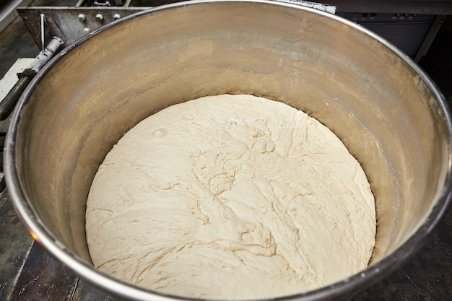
physical length of the pale raw dough: 58.4 cm
